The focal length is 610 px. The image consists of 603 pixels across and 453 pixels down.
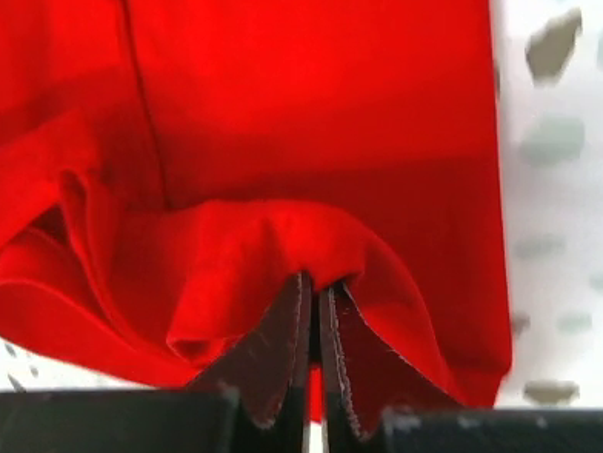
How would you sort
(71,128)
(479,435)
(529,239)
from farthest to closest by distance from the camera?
1. (71,128)
2. (529,239)
3. (479,435)

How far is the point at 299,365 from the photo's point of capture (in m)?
0.09

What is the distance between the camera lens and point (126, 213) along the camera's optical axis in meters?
0.23

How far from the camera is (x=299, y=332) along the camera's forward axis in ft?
0.34

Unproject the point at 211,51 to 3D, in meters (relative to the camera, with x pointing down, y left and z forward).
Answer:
(-0.062, 0.032, 0.214)

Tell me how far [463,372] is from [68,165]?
0.504ft

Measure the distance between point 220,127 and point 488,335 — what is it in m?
0.12

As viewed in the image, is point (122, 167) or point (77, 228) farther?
point (122, 167)

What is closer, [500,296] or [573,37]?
[573,37]

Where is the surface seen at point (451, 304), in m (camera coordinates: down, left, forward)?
(0.027, -0.051, 0.206)

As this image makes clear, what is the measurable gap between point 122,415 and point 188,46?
0.20 m

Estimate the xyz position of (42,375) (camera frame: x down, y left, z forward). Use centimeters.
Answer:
(8.8, 15.4, 36.4)

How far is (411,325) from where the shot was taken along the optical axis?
17.6 cm

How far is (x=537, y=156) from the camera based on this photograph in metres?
0.18

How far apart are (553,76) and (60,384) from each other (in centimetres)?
31.4

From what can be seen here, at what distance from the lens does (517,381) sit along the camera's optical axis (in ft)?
0.71

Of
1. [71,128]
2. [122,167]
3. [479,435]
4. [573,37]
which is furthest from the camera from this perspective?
[122,167]

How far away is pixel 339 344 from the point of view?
98 mm

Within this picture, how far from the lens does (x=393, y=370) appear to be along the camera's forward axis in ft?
0.29

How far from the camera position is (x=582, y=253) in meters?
0.19

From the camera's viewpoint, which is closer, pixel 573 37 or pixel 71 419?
pixel 71 419

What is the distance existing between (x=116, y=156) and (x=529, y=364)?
17.6 centimetres

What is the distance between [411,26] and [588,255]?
90 millimetres
